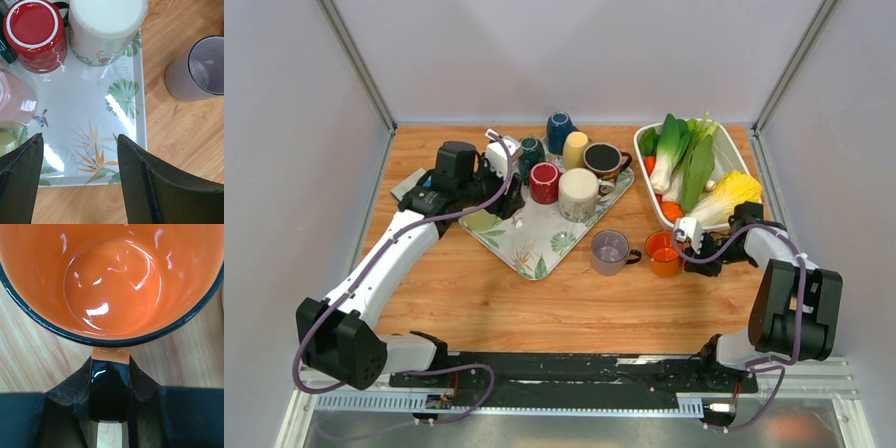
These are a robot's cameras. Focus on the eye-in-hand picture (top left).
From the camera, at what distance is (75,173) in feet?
1.113

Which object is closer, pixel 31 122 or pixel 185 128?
pixel 31 122

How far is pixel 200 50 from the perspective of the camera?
0.349m

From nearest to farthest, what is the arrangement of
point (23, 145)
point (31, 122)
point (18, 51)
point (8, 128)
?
point (23, 145) → point (18, 51) → point (8, 128) → point (31, 122)

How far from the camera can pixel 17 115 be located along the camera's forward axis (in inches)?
10.16

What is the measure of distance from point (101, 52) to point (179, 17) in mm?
202

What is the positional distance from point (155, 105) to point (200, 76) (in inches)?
3.88

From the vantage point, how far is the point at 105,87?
36.3 cm

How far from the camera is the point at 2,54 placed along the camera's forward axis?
0.930 feet

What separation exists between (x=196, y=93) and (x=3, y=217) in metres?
0.314

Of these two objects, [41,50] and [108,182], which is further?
[108,182]

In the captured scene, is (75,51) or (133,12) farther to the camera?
(75,51)

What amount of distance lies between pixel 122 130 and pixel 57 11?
0.696ft

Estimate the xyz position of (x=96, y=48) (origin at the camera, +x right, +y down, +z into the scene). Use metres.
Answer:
(-0.022, -0.089, 0.290)

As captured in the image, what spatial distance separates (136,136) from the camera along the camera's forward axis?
1.199ft

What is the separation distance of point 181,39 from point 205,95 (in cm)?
14.4

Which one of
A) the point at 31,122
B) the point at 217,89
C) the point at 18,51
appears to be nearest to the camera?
the point at 18,51

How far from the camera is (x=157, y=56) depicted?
1.293 feet

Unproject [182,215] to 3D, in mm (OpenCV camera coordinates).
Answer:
(20, 30, 62)

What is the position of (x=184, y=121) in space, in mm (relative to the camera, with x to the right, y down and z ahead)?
(128, 16, 390)

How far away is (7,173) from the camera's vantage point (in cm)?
7.2

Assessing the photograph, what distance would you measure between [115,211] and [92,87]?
21.6 cm

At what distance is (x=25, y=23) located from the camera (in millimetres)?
261
